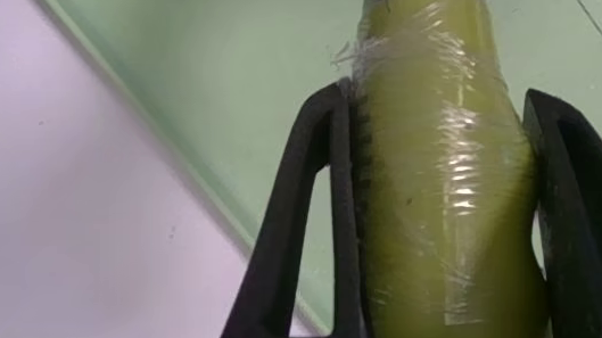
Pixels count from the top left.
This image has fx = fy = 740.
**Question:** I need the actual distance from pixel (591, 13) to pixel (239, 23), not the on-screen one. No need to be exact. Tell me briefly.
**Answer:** Roughly 5 inches in a straight line.

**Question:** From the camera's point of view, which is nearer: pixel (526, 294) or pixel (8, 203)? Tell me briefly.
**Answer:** Closer: pixel (526, 294)

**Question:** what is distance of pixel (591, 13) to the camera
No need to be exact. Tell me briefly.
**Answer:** Its depth is about 10 inches.

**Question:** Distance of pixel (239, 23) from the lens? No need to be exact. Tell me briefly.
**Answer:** It's about 11 inches away.

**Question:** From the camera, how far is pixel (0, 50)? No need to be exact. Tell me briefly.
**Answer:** About 11 inches from the camera.

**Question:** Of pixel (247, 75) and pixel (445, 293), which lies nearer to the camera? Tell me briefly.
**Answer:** Pixel (445, 293) is closer to the camera.

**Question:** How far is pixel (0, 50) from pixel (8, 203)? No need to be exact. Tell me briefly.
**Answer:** About 2 inches, straight-line.

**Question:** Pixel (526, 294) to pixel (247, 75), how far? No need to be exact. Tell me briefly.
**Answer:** They're about 7 inches apart.

